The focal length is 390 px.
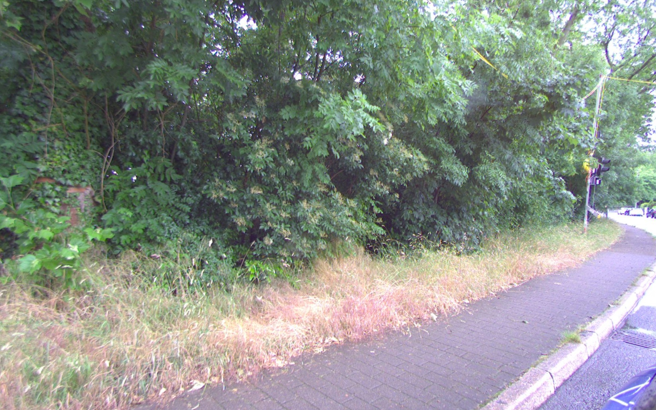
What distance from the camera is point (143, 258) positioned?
3940mm

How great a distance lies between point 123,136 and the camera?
13.2 ft

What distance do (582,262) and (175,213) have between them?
9162 mm

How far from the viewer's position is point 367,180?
6229mm

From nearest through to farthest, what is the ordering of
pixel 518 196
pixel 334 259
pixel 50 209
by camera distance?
pixel 50 209 < pixel 334 259 < pixel 518 196

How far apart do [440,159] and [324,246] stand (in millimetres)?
3000

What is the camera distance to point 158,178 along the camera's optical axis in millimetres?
4740

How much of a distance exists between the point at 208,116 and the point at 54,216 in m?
1.96

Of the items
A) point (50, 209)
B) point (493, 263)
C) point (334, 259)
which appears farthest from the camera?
point (493, 263)

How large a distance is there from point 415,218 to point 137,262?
5318 mm

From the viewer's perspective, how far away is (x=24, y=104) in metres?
3.67

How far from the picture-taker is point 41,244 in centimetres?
322

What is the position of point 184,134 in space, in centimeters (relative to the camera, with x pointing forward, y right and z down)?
(434, -162, -76)

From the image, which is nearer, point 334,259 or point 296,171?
point 296,171

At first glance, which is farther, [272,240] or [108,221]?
[272,240]

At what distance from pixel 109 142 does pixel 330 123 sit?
8.55 ft

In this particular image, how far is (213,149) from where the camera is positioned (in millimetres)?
4712

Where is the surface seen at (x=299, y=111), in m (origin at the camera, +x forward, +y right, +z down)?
(4.43, -0.33, -1.02)

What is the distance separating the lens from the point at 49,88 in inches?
146

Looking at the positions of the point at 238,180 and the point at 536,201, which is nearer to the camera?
the point at 238,180

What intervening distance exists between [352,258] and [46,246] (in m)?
4.45

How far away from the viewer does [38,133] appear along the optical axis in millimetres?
3677

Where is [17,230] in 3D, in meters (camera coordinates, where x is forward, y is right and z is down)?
(3.14, -2.58, 0.21)
